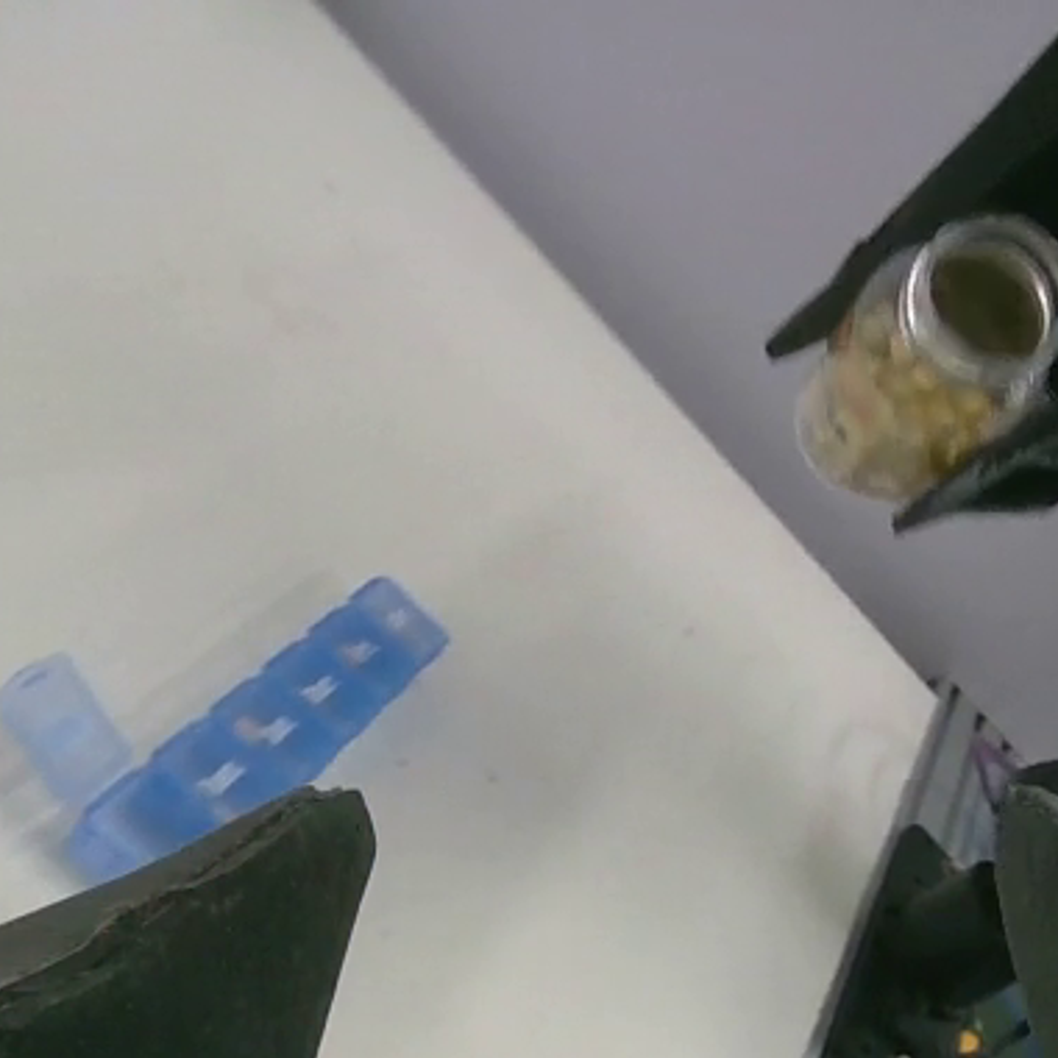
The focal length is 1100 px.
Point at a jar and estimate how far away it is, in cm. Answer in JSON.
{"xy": [936, 346], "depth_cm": 24.2}
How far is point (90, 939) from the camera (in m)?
0.090
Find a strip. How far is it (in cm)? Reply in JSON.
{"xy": [240, 730], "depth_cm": 35.6}
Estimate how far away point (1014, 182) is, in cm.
27.9
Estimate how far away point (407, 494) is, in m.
0.517
